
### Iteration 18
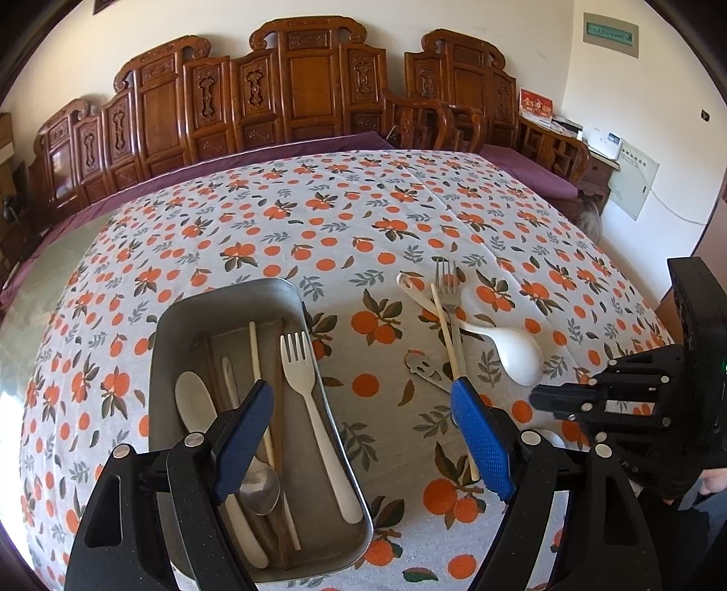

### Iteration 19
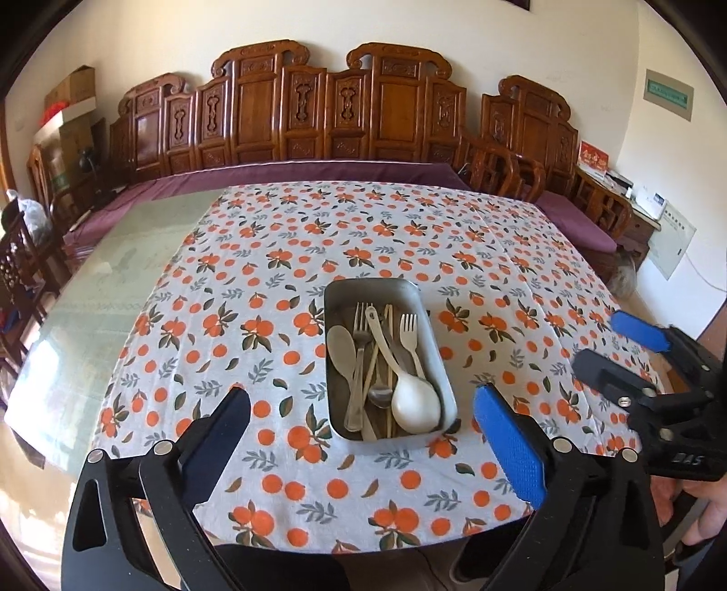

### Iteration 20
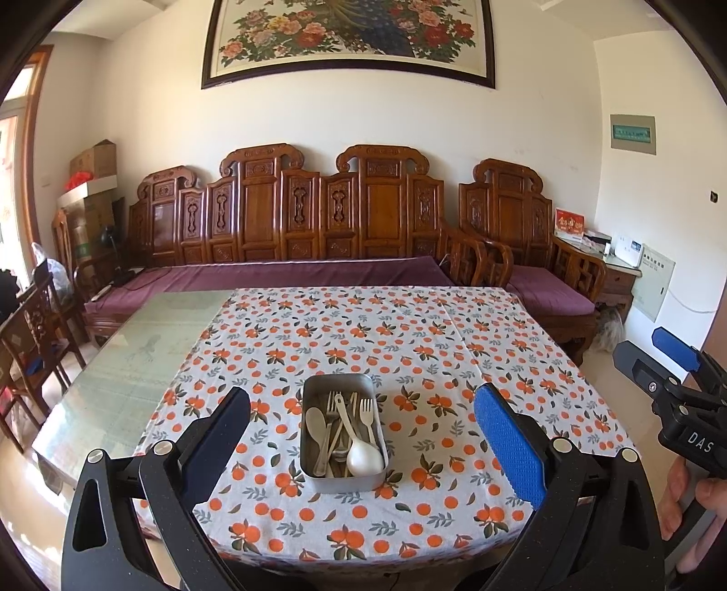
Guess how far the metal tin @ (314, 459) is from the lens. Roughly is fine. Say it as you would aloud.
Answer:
three hundred ninety-one millimetres
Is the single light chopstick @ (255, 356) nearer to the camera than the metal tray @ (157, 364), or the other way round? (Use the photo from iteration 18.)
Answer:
the metal tray
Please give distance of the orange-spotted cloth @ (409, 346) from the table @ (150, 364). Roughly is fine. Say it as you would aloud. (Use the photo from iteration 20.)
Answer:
six hundred sixty-six millimetres
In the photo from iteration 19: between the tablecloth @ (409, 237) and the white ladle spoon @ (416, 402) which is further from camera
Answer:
the tablecloth
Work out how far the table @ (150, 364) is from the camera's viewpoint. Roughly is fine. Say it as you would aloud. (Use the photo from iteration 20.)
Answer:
five hundred fifty-two millimetres
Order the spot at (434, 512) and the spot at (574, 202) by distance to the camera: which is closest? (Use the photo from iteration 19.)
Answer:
the spot at (434, 512)
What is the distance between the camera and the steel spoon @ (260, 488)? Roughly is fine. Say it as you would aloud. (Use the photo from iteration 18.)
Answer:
one hundred thirty-six millimetres
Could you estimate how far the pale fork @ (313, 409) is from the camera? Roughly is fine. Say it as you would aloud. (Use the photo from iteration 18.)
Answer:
one hundred ninety-five millimetres
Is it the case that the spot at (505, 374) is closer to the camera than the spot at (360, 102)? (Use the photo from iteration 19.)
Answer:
yep
